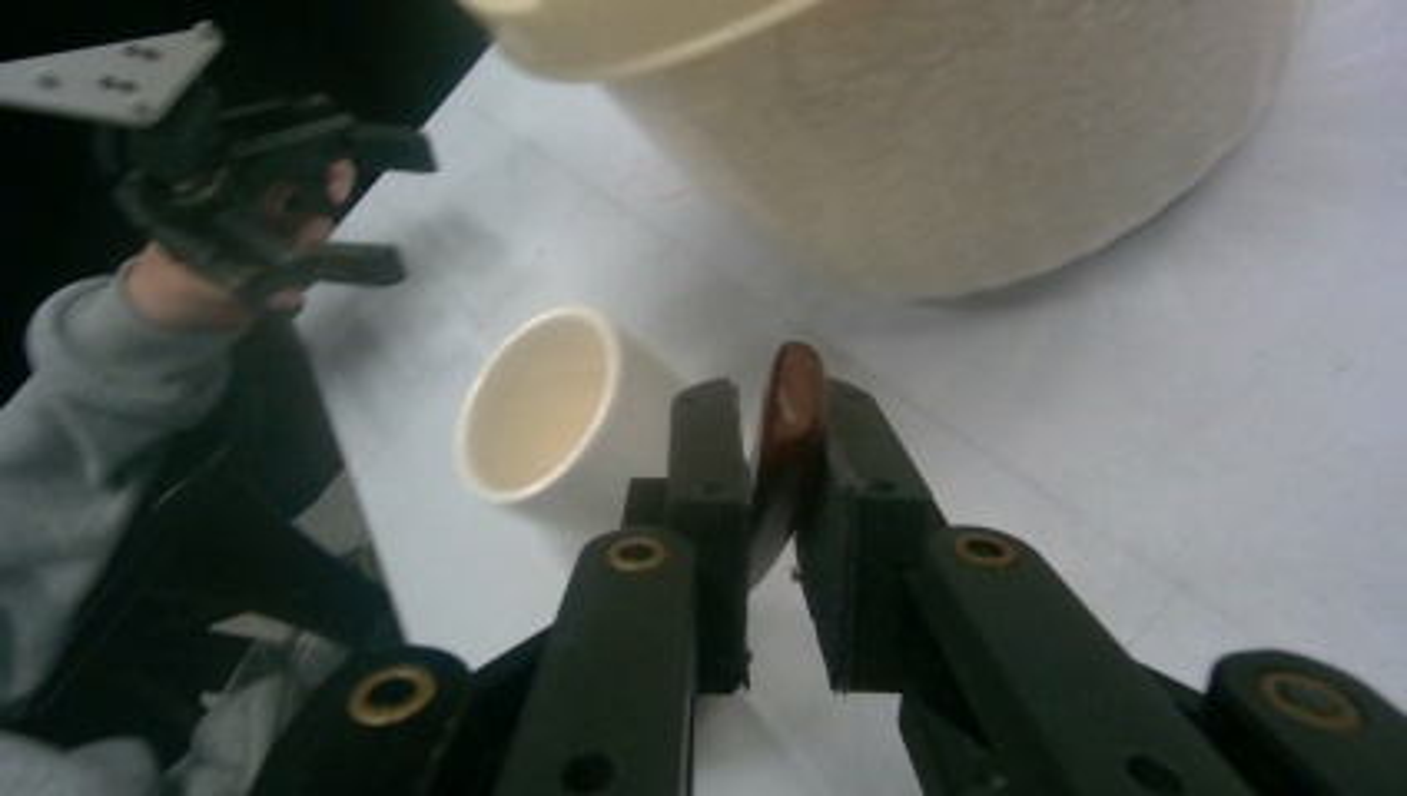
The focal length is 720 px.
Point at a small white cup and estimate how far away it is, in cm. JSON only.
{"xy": [565, 416], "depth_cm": 24.7}
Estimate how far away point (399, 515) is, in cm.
34.2
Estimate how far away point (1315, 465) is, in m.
0.156
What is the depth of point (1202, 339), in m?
0.179
